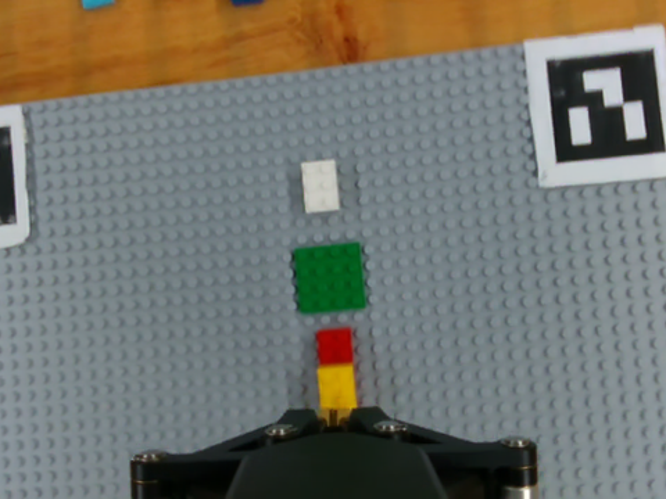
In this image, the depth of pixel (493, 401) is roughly 29 centimetres.
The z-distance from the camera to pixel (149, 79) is 32 centimetres.
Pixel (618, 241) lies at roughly 29 centimetres from the camera.
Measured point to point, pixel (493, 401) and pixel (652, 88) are 16 centimetres apart.
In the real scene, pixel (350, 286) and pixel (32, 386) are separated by 16 centimetres, point to point.
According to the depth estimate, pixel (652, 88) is 29 centimetres from the camera.
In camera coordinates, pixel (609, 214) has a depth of 29 centimetres.
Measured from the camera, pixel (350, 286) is 30 centimetres away.
